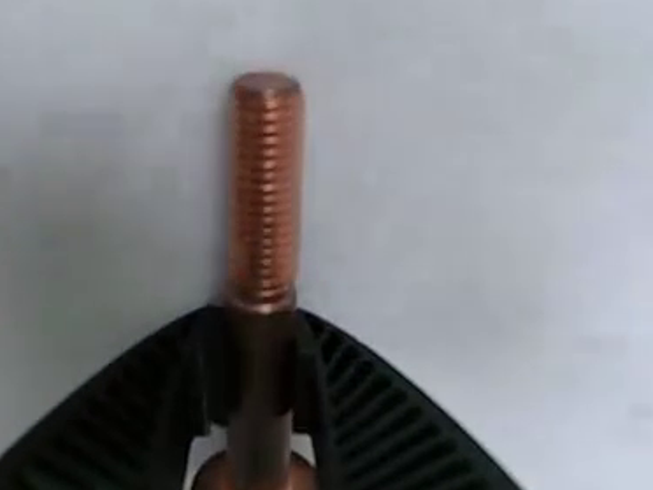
Which is the more distant of point <422, 60> and point <302, 485>? Reply in plain English. Between point <422, 60> and point <302, 485>, the one lying at greater depth is point <302, 485>.
Work out how far the copper bolt at <262, 197> is from the camera's viewpoint. (in centimetres) Reply in plain English. The distance from the camera to the copper bolt at <262, 197> comes out to 11.1 centimeters.
Estimate the distance between the camera and point <34, 194>. (in centimetres) Reply in plain English. Point <34, 194> appears at a camera distance of 11.1 centimeters.
What's the distance to point <162, 60> from the camera position, in centimetres? Reply in plain English. Measured from the camera, point <162, 60> is 10.1 centimeters away.
What depth does the camera see point <72, 69> at, in centimetres? Reply in plain English. The distance between the lens and point <72, 69> is 10.2 centimeters.
What's the distance from my viewpoint to point <459, 79>, in centimetres? Reply in plain English. Point <459, 79> has a depth from the camera of 10.3 centimeters.
